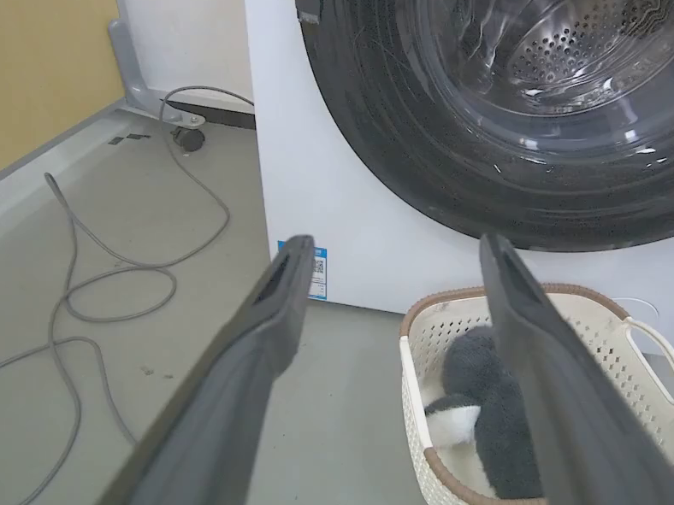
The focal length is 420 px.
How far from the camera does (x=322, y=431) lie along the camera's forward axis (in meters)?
0.549

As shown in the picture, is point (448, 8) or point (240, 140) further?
point (240, 140)

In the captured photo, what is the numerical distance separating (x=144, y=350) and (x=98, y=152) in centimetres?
58.9

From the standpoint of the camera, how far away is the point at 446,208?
439mm

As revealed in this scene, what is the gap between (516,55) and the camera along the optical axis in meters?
0.385

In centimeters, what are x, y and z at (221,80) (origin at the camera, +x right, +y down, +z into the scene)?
(-28.0, -41.6, 103.6)

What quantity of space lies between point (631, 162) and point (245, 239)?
0.632m

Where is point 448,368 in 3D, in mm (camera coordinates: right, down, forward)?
(140, 148, 524)

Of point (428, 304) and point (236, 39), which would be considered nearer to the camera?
point (428, 304)

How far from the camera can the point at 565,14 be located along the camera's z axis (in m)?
0.349

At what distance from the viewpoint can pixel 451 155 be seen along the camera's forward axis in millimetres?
408

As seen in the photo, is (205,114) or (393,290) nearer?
(393,290)

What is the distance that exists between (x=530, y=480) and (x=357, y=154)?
1.203 ft

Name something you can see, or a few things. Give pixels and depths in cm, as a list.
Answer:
- door (392, 156): 41.5 cm
- machine (272, 140): 47.7 cm

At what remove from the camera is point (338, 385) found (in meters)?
0.590

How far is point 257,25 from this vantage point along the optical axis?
1.278 feet

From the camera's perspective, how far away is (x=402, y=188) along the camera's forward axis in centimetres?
43.7

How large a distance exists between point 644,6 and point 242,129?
939 millimetres
